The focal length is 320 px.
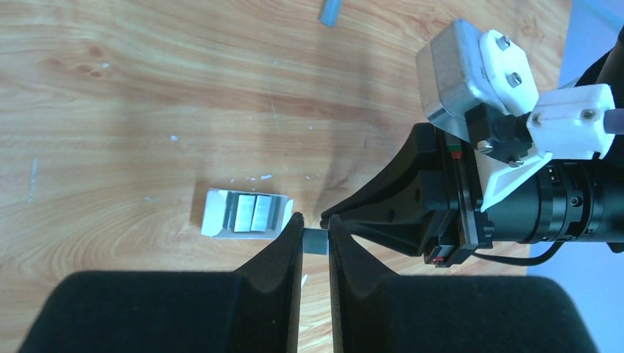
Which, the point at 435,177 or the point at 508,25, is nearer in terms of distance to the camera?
the point at 435,177

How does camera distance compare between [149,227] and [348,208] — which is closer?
[149,227]

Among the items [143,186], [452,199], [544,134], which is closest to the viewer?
[544,134]

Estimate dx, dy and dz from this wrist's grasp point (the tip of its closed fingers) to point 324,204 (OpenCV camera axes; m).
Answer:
(0.007, 0.003, 0.128)

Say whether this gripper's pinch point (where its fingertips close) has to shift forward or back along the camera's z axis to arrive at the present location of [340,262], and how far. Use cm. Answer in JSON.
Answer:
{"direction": "back", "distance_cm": 6.3}

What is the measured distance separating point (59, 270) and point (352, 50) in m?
0.25

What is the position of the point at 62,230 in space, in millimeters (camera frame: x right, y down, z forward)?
(-137, 27, 168)

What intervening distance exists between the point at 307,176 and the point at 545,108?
0.599 ft

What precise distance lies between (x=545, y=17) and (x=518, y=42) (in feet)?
0.33

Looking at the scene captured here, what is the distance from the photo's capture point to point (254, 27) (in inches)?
8.46

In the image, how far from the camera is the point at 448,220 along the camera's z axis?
170 mm

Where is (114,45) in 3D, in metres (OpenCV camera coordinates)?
(-0.110, -0.072, 0.170)

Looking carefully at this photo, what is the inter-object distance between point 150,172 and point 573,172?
0.799 ft

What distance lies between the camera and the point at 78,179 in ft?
0.55

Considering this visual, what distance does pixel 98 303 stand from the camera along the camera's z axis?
0.03m

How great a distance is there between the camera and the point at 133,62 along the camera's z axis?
17.6cm

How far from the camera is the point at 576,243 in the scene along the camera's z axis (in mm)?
596

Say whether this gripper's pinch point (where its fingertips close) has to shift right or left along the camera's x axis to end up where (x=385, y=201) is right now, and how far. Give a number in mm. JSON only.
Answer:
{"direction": "right", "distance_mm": 44}

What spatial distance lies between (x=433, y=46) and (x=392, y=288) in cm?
12.5

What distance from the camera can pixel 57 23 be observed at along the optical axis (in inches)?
6.09

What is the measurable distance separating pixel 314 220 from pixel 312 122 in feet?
0.27

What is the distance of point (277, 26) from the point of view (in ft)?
0.74

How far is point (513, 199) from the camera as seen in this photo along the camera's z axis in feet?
0.57

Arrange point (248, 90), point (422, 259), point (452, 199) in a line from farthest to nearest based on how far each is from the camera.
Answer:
point (422, 259), point (248, 90), point (452, 199)

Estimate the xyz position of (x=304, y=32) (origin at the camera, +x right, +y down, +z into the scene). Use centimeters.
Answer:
(-1.0, -11.1, 23.9)

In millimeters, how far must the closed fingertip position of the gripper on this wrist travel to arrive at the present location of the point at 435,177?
66

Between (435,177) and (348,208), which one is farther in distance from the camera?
(348,208)
